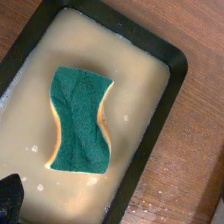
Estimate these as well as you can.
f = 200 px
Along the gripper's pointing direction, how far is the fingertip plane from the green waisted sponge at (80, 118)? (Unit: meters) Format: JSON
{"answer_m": 0.129}
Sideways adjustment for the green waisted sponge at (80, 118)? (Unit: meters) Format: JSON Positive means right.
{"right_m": -0.048}
